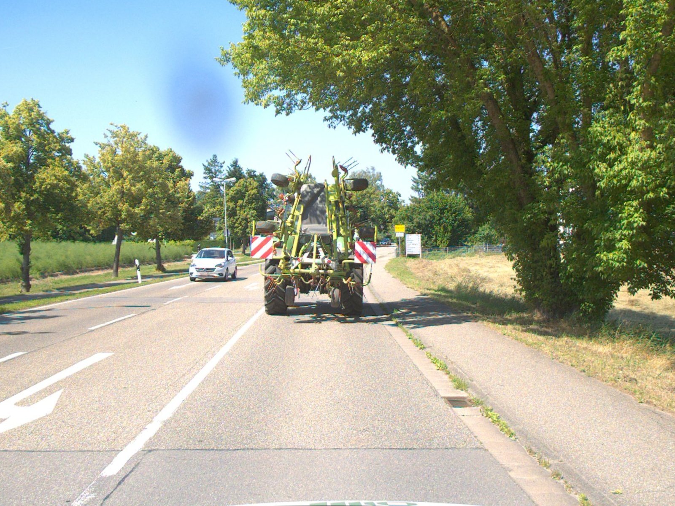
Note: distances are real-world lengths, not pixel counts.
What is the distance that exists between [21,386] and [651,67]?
8.59 meters

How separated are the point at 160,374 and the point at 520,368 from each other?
440 centimetres

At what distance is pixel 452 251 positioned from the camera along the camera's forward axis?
6979cm

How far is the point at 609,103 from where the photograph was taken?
36.2 ft

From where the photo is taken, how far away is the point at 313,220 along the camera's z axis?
524 inches

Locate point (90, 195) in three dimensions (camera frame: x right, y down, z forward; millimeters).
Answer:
(-14750, -3289, 40461)

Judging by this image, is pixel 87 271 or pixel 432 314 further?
pixel 87 271

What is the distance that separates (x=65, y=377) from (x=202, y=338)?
3.69 meters

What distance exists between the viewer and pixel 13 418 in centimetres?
614

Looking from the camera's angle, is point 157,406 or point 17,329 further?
point 17,329

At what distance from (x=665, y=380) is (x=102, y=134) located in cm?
3779

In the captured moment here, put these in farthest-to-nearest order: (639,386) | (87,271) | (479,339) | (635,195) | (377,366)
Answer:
1. (87,271)
2. (479,339)
3. (635,195)
4. (377,366)
5. (639,386)

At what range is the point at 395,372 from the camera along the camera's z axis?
8661 millimetres

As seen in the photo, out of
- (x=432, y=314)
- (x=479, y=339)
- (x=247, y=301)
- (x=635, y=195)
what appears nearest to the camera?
(x=635, y=195)

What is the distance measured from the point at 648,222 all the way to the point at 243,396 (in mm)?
6431

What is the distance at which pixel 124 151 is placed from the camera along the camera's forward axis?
38.4 metres

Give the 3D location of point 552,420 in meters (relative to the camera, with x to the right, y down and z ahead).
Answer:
(1.90, 1.41, 6.06)

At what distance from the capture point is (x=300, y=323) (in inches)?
554

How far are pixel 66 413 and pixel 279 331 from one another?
264 inches

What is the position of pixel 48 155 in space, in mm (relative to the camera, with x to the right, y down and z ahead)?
(-13200, -4255, 30882)

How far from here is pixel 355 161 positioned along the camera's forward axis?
13.9m

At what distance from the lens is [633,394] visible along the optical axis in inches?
269

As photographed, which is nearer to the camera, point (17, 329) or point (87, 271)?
point (17, 329)
